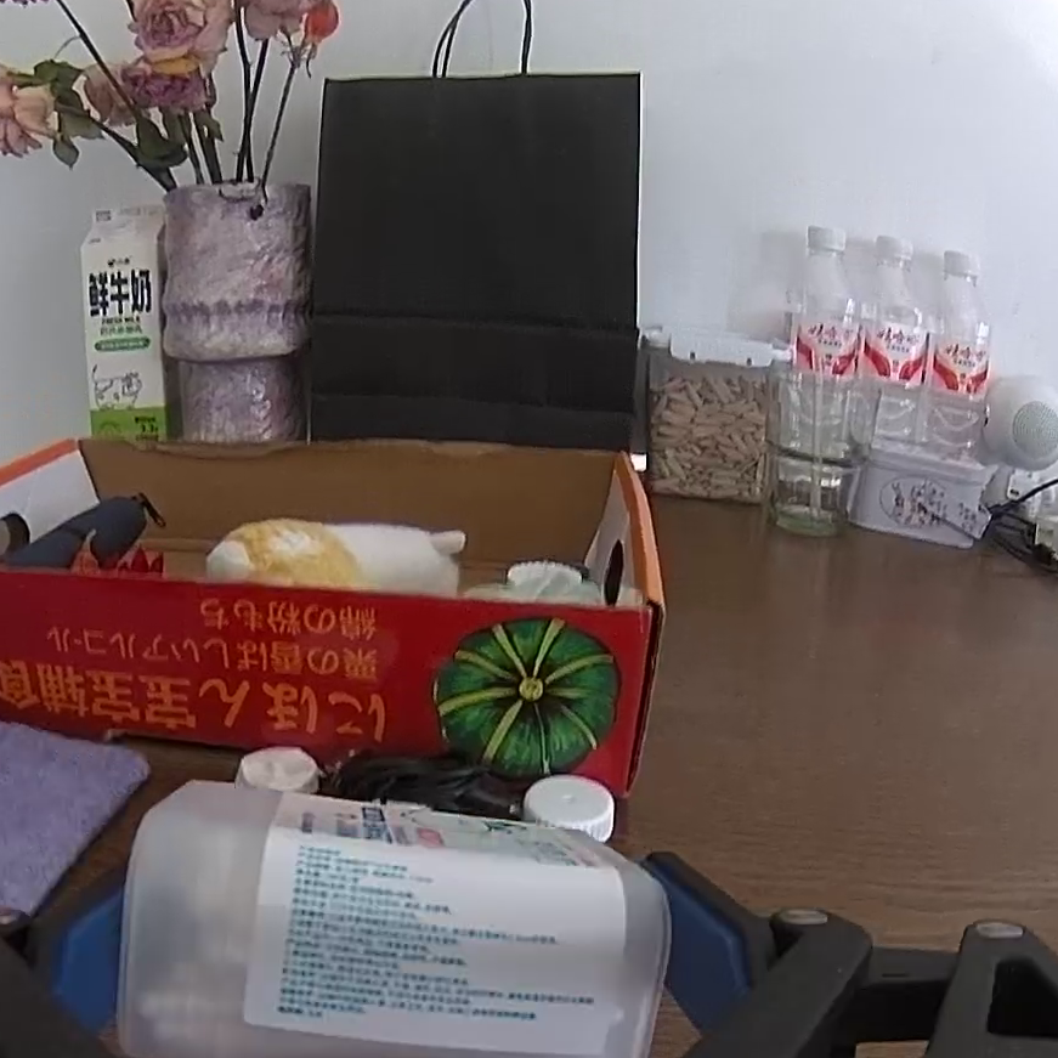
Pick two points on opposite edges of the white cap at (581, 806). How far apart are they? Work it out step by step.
Actual size ≈ 3.0 cm
Opposite edges: (527, 789), (615, 817)
Size in pixels = sqrt((615 - 527)^2 + (817 - 789)^2) = 92 px
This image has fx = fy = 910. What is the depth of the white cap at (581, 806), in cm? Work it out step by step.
Distance from the camera = focal length * actual size / size in pixels = 910 * 3.0 / 92 = 29.7 cm
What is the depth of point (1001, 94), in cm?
53.8
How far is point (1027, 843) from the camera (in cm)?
26.4
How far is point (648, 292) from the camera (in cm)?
70.4
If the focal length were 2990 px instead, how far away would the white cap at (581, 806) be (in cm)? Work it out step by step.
Distance from the camera = focal length * actual size / size in pixels = 2990 * 3.0 / 92 = 97.5 cm
